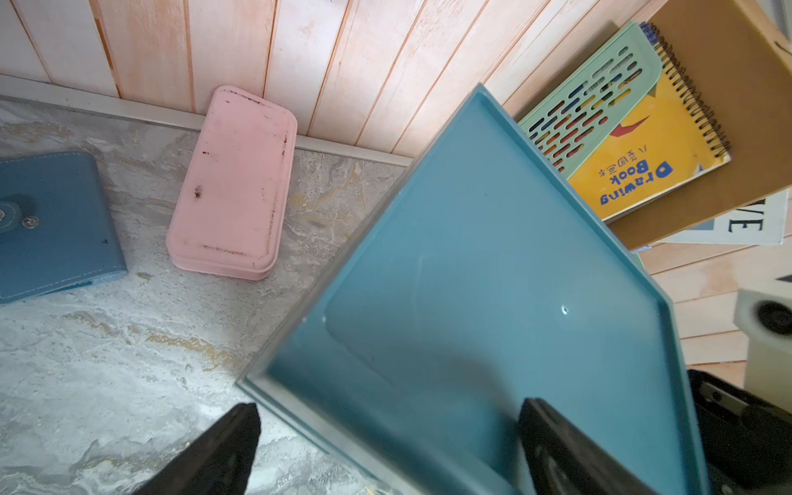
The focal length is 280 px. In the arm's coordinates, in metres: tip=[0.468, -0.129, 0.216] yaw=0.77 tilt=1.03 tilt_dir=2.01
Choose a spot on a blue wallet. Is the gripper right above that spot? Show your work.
Blue wallet: at (70, 203)
Spot straight below the gripper: (389, 409)
Error right in the image ≈ -0.187 m
Error up in the image ≈ 0.134 m
Image right, in the arm's axes = (cos(yaw), sin(yaw)) = (cos(0.77), sin(0.77)) = (0.718, 0.696)
Image up, in the arm's axes = (-sin(yaw), cos(yaw)) = (-0.696, 0.718)
Move = error right × image right + error up × image up = -0.187 × (0.718, 0.696) + 0.134 × (-0.696, 0.718) = (-0.228, -0.034) m
Goal = tip + move = (0.468, -0.129) + (-0.228, -0.034) = (0.240, -0.163) m
Length of the move = √((-0.228)² + (-0.034)²) = 0.231 m
Lined up (within 0.02 m)? 0.231 ≥ 0.02, so no
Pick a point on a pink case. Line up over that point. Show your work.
Pink case: at (227, 222)
Spot straight below the gripper: (389, 409)
Error right in the image ≈ -0.081 m
Error up in the image ≈ 0.144 m
Image right, in the arm's axes = (cos(yaw), sin(yaw)) = (cos(0.77), sin(0.77)) = (0.718, 0.696)
Image up, in the arm's axes = (-sin(yaw), cos(yaw)) = (-0.696, 0.718)
Move = error right × image right + error up × image up = -0.081 × (0.718, 0.696) + 0.144 × (-0.696, 0.718) = (-0.158, 0.047) m
Goal = tip + move = (0.468, -0.129) + (-0.158, 0.047) = (0.310, -0.082) m
Length of the move = √((-0.158)² + 0.047²) = 0.165 m
Already lined up (within 0.02 m)? 0.165 ≥ 0.02, so no
